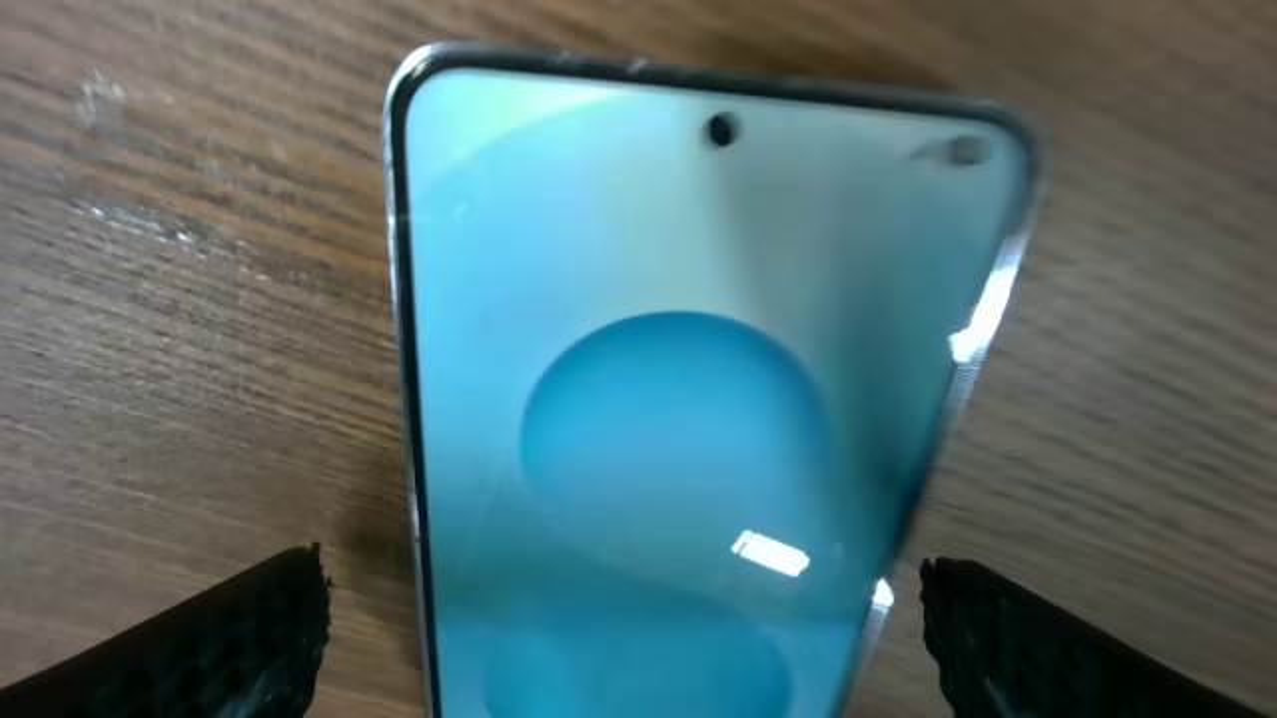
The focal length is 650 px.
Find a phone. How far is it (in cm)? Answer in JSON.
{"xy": [707, 250], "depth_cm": 7.9}
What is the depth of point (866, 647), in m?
0.116
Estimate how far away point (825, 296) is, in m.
0.082
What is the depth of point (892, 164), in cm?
7.6
